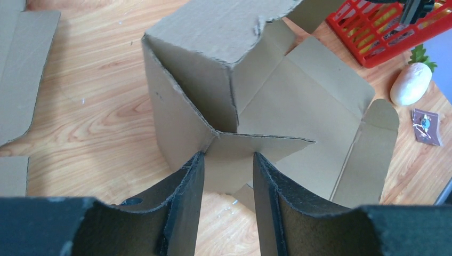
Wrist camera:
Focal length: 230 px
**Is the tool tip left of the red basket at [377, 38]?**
Yes.

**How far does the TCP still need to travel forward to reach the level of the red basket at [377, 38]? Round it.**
30 centimeters.

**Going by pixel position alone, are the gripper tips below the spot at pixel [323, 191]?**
No.

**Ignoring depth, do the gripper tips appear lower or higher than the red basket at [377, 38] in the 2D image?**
Lower.

